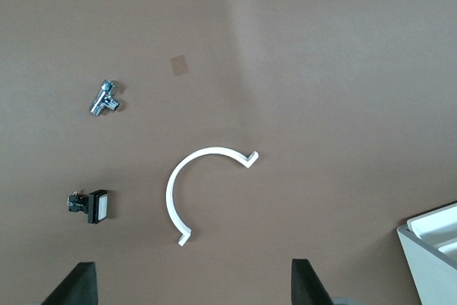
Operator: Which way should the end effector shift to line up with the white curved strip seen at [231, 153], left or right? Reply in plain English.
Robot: Measured against the claw, the white curved strip seen at [231, 153] lies right.
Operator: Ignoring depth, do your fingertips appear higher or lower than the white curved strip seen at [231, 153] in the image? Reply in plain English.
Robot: The fingertips are lower in the image.
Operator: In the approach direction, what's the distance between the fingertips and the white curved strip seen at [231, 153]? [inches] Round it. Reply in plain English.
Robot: In the pointing direction, the distance still to close between the jaws and the white curved strip seen at [231, 153] is 15 inches.
